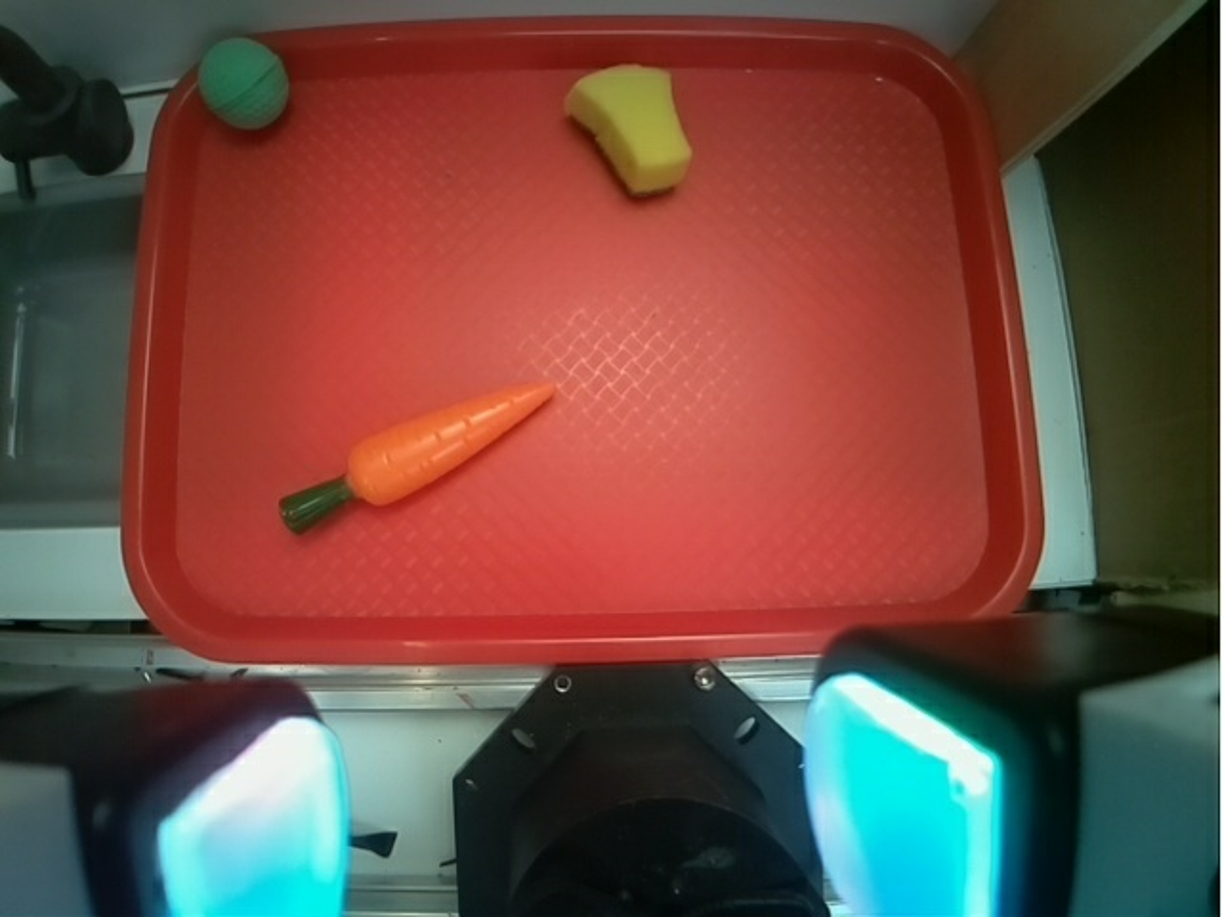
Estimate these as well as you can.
If a crop mistakenly cut the green dimpled ball out of the photo, which half was removed, left or right?
[1] right
[2] left
2

From the camera's view, does putting your hand on the right side of the yellow sponge wedge and pushing move the yellow sponge wedge toward the green dimpled ball?
[1] no
[2] yes
2

In standard image coordinates, where y grows downward, which of the toy carrot or the green dimpled ball has the larger y value?
[1] the toy carrot
[2] the green dimpled ball
1

Want the toy carrot farther from the image centre? Push it from which side, right or left?
[1] right
[2] left
1

To carry the toy carrot over to the yellow sponge wedge, should the arm head toward the left side of the frame?
[1] yes
[2] no
2

